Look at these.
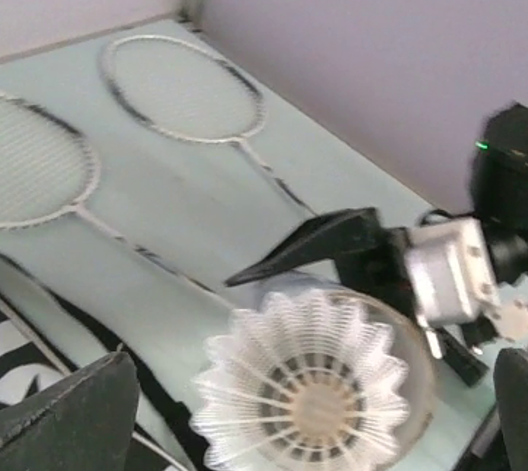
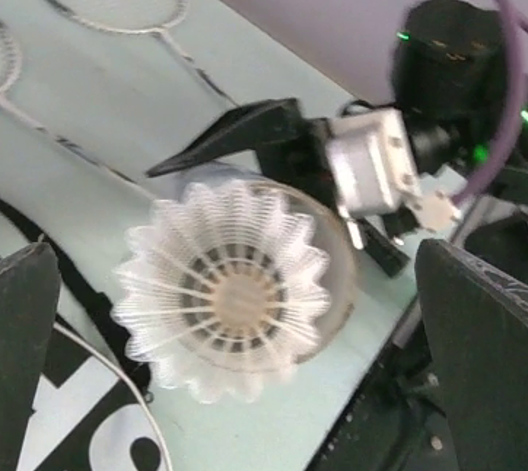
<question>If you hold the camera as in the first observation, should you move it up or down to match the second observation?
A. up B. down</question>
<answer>B.</answer>
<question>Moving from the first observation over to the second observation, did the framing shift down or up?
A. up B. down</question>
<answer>B.</answer>
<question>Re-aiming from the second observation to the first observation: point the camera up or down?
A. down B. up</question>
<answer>B.</answer>
